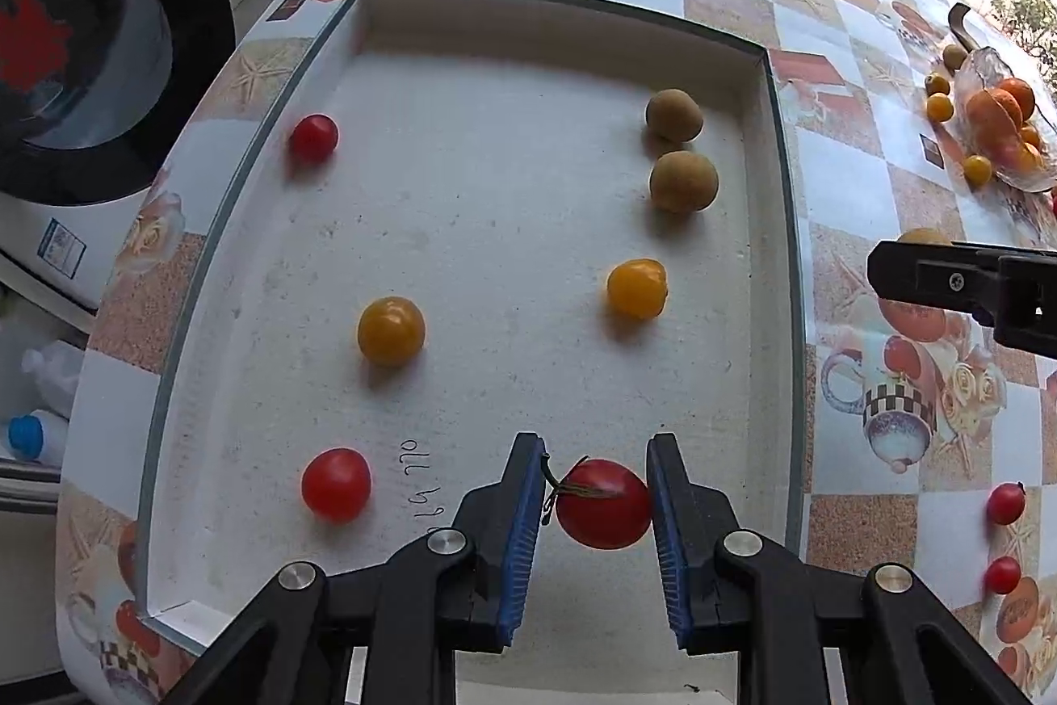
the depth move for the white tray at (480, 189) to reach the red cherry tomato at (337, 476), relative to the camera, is closer
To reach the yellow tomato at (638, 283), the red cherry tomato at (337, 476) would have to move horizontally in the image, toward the right.
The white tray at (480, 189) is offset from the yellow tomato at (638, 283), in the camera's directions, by 6.1 centimeters to the left, 4.0 centimeters up and 2.0 centimeters forward.
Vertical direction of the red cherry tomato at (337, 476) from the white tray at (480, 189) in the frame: down
